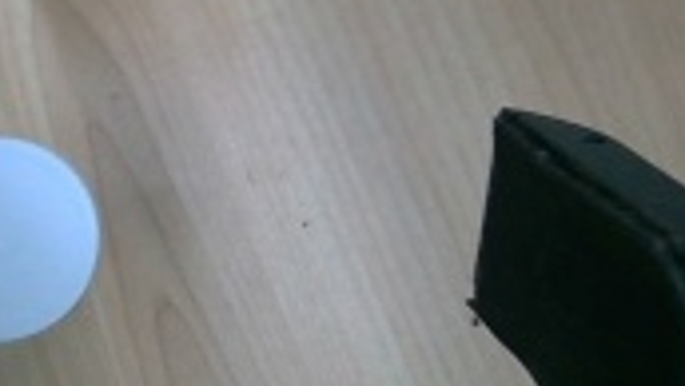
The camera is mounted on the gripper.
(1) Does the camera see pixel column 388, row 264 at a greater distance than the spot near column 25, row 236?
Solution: Yes
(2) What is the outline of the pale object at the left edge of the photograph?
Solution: The visible part of the pale object has a rounded outline.
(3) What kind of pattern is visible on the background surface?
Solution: A wood-grain pattern
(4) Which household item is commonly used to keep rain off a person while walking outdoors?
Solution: An umbrella
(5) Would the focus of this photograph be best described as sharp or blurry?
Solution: Blurry
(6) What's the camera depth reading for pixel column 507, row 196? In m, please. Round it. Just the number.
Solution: 0.10
